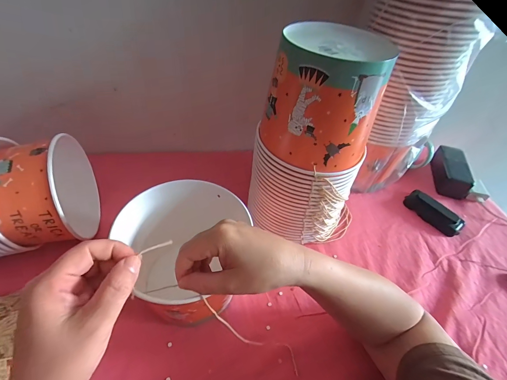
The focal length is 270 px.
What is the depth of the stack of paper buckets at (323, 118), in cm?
39.3
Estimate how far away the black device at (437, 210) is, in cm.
52.9
